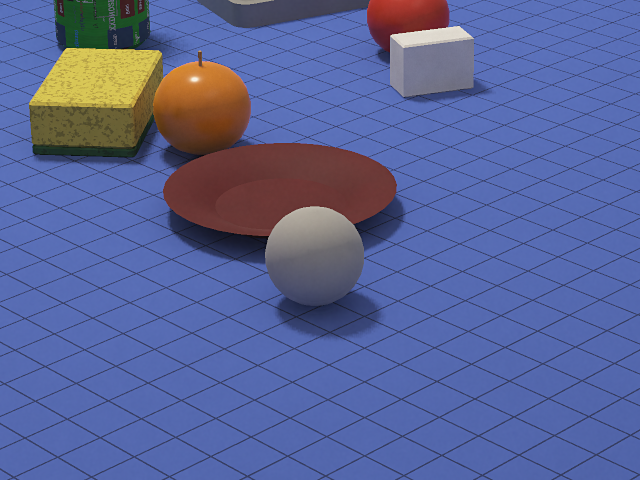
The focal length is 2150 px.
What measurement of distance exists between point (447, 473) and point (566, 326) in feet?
0.57

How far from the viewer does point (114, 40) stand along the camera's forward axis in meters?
1.61

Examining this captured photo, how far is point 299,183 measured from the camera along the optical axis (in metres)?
1.38

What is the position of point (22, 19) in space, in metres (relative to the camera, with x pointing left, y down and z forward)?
(0.236, -0.175, 1.700)

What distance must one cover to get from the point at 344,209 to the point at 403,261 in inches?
3.00

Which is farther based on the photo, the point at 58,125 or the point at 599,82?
the point at 599,82

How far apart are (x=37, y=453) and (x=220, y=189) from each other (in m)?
0.33

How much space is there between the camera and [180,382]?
1.15 metres

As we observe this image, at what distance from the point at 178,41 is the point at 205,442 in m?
0.61

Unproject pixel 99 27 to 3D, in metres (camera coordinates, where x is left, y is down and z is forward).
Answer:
(0.165, -0.159, 1.606)

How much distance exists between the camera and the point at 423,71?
5.006ft

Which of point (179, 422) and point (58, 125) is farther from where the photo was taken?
point (58, 125)

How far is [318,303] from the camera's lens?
1.22 metres

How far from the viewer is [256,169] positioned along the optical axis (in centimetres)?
139.5

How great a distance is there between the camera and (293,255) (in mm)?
1201

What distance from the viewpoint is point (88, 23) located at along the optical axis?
5.268 ft

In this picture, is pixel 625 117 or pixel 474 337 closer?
pixel 474 337
